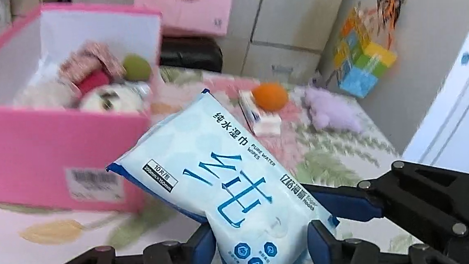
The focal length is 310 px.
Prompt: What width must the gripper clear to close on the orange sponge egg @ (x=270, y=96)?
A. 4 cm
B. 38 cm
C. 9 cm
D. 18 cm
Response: A

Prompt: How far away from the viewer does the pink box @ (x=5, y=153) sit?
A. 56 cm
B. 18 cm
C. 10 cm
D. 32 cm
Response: B

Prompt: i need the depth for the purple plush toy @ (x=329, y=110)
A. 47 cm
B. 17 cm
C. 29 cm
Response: A

